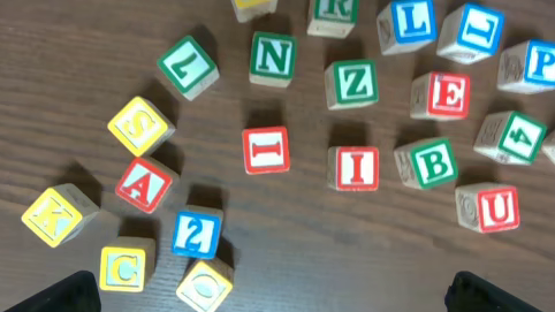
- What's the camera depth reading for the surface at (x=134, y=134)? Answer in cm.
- I'd estimate 24.9 centimeters.
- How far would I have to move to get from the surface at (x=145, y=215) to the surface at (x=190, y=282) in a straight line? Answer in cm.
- About 6.3 centimeters.
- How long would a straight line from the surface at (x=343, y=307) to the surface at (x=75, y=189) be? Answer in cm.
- About 22.3 centimeters.
